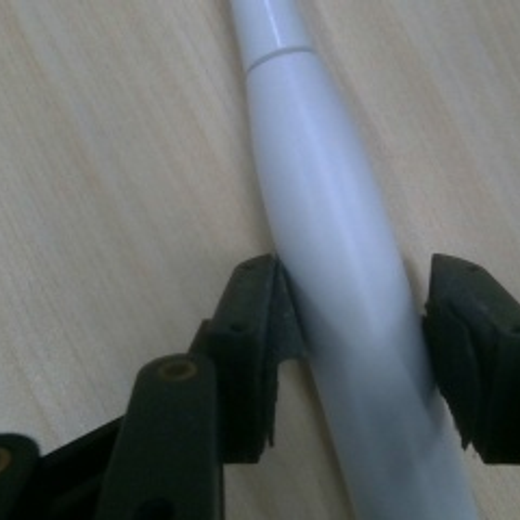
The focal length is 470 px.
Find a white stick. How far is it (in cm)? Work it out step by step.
Location: (397, 440)
Edges: (290, 278), (396, 246)
Span in pixels = sqrt((396 - 290)**2 + (278 - 246)**2) = 111 px
Real span ~ 2.1 cm
Depth = focal length * real span / span in pixels = 470 * 2.1 / 111 = 8.9 cm
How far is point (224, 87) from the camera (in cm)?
11.2
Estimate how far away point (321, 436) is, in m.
0.115
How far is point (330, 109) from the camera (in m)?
0.086
